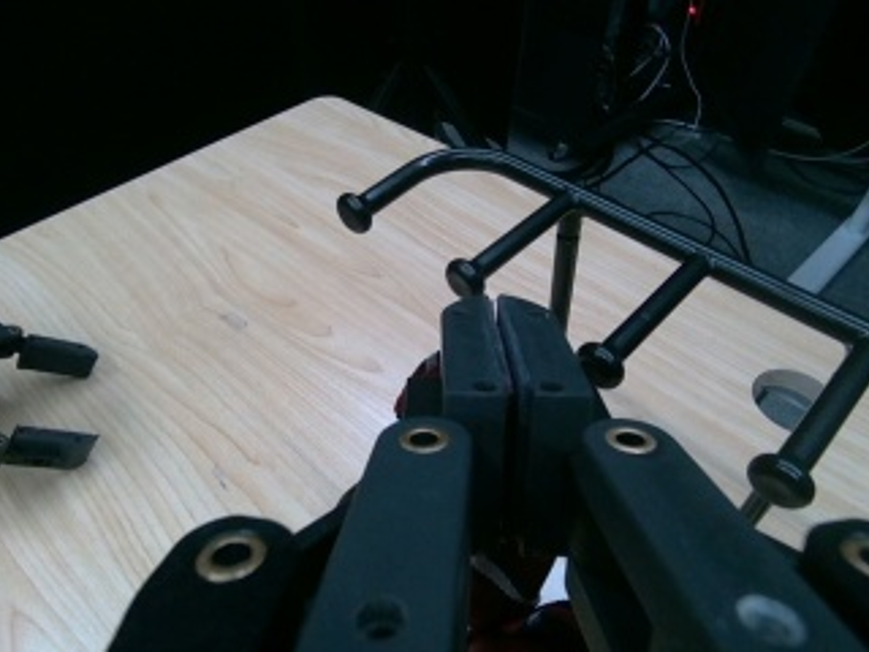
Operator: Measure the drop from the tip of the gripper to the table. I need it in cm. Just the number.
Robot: 20.8
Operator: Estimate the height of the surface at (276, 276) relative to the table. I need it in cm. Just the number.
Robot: 0.0
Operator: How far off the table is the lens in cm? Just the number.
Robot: 29.4
